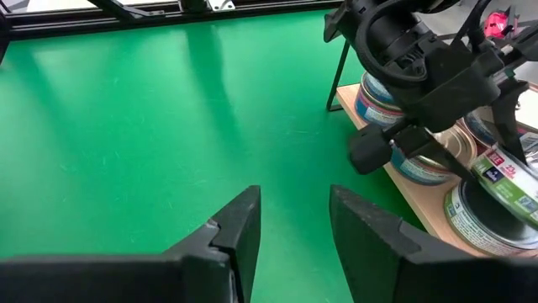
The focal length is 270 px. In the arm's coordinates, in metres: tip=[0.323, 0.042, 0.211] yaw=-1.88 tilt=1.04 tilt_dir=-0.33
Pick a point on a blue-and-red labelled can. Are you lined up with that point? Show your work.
Blue-and-red labelled can: pixel (419, 168)
Going straight down, the gripper lands at: (274, 302)
Error right in the picture ≈ 0.163 m
Error up in the picture ≈ 0.124 m
Picture right, in the arm's axes = (cos(yaw), sin(yaw)) = (cos(-1.88), sin(-1.88)) = (-0.304, -0.953)
Picture up, in the arm's axes = (-sin(yaw), cos(yaw)) = (0.953, -0.304)
Move = error right × picture right + error up × picture up = 0.163 × (-0.304, -0.953) + 0.124 × (0.953, -0.304) = (0.069, -0.193) m
Target = tip + move = (0.323, 0.042) + (0.069, -0.193) = (0.392, -0.151) m
Length of the move = √(0.069² + (-0.193)²) = 0.205 m
Lined up (within 0.02 m)? 0.205 ≥ 0.02, so no
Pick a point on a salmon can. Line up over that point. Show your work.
Salmon can: pixel (484, 224)
Going straight down, the gripper lands at: (274, 302)
Error right in the picture ≈ 0.202 m
Error up in the picture ≈ 0.056 m
Picture right, in the arm's axes = (cos(yaw), sin(yaw)) = (cos(-1.88), sin(-1.88)) = (-0.304, -0.953)
Picture up, in the arm's axes = (-sin(yaw), cos(yaw)) = (0.953, -0.304)
Move = error right × picture right + error up × picture up = 0.202 × (-0.304, -0.953) + 0.056 × (0.953, -0.304) = (-0.008, -0.210) m
Target = tip + move = (0.323, 0.042) + (-0.008, -0.210) = (0.315, -0.168) m
Length of the move = √((-0.008)² + (-0.210)²) = 0.210 m
Lined up before moving (within 0.02 m)? 0.210 ≥ 0.02, so no
